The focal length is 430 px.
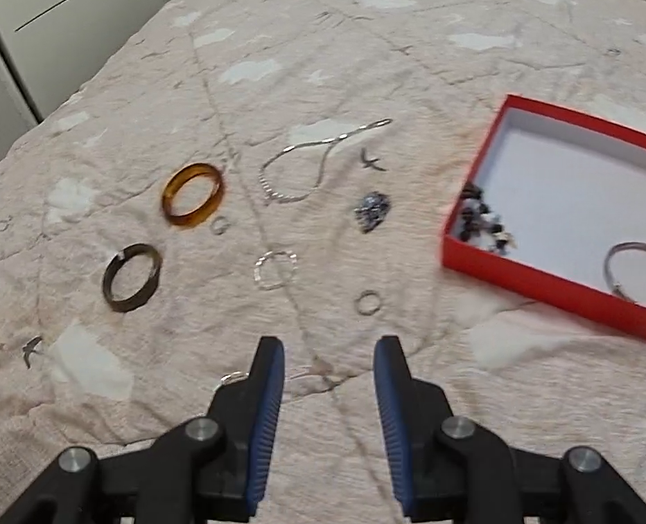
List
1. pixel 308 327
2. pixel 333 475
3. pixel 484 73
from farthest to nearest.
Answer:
1. pixel 484 73
2. pixel 308 327
3. pixel 333 475

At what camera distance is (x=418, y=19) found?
0.655 meters

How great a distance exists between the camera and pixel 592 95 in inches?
16.66

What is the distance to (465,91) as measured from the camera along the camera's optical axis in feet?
1.534

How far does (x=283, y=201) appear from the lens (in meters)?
0.400

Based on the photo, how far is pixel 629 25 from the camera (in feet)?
1.819

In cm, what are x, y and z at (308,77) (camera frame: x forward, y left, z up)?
(55.1, 2.0, 25.5)

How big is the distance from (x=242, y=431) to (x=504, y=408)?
0.211 meters

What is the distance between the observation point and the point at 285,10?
2.603 ft

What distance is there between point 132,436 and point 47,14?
50.78 inches

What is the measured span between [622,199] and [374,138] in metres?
0.257

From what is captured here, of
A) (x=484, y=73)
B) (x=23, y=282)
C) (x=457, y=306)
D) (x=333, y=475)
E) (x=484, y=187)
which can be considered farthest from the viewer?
(x=484, y=73)

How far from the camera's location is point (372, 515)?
219 millimetres

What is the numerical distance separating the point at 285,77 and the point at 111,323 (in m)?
0.410

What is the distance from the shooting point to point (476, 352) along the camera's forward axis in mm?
265

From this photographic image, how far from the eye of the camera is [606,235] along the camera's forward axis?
301 mm

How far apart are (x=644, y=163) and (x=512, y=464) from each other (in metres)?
0.410

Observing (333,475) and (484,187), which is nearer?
(333,475)

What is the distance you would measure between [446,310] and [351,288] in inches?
2.98

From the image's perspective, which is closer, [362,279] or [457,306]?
[457,306]

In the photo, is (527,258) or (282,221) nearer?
(527,258)

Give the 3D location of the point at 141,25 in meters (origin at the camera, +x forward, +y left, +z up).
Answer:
(1.320, 0.692, 0.883)

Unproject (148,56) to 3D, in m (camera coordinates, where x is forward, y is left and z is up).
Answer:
(0.800, 0.386, 0.446)
